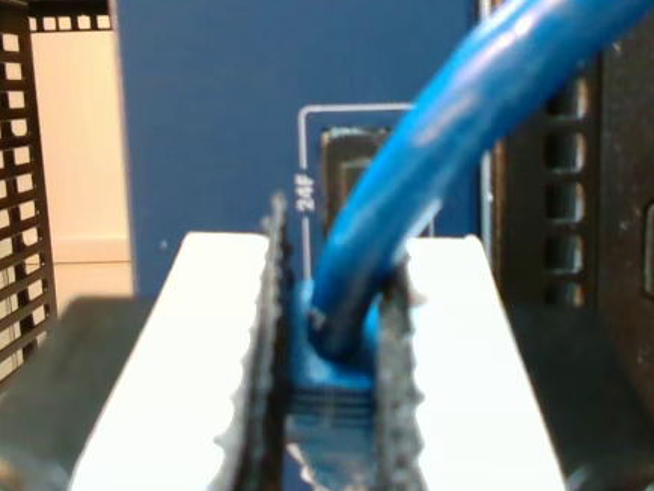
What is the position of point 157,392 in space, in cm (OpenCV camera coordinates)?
(-1.4, 1.3, 7.9)

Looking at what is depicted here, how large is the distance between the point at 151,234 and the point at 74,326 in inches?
2.04

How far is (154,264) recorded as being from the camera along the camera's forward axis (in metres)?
0.140

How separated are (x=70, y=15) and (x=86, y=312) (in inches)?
21.89

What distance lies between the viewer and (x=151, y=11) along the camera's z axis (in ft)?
0.442

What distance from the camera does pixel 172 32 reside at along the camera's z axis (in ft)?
0.444

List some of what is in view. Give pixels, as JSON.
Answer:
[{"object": "cable", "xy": [466, 104]}, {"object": "port", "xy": [351, 178]}]

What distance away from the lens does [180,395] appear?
7.9cm

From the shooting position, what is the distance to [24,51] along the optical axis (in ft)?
1.735

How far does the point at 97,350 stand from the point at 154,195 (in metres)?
0.056

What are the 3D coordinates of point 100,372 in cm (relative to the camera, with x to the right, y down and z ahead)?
(-2.0, 1.1, 8.2)

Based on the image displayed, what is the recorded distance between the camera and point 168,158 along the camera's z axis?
13.8 cm

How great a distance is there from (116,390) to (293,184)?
0.208 ft

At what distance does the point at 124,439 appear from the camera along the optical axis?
73mm

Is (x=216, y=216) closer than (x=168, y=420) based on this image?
No

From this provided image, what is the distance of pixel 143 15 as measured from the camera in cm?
13.5

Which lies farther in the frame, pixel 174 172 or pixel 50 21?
pixel 50 21
